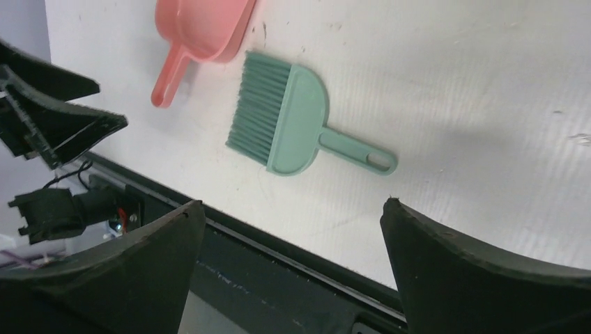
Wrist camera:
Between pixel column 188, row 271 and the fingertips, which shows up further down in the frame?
pixel column 188, row 271
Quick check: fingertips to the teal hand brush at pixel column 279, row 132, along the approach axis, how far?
about 16.3 cm
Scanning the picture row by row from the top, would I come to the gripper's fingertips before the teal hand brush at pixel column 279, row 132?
no
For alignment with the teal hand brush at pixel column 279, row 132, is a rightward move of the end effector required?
no
